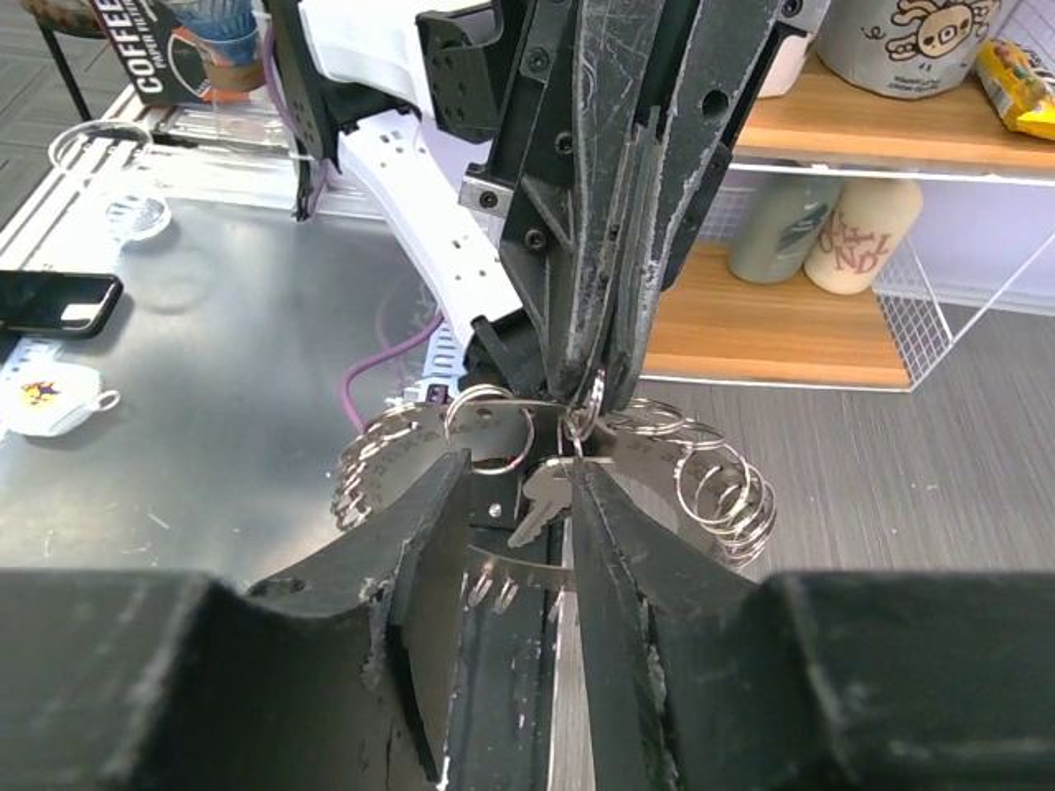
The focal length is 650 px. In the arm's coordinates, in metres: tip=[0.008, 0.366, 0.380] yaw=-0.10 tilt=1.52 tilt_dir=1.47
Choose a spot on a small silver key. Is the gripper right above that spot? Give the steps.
Small silver key: pixel (546, 496)
Going straight down, the gripper lands at: (485, 739)
Error right in the image ≈ 0.009 m
Error up in the image ≈ 0.008 m
Image right, in the arm's axes = (cos(yaw), sin(yaw)) = (cos(-0.10), sin(-0.10)) = (0.995, -0.100)
Image up, in the arm's axes = (-sin(yaw), cos(yaw)) = (0.100, 0.995)
Move = error right × image right + error up × image up = 0.009 × (0.995, -0.100) + 0.008 × (0.100, 0.995) = (0.010, 0.007) m
Target = tip + move = (0.008, 0.366) + (0.010, 0.007) = (0.018, 0.373) m
Length of the move = √(0.010² + 0.007²) = 0.012 m
Lined up (within 0.02 m)? 0.012 < 0.02, so yes
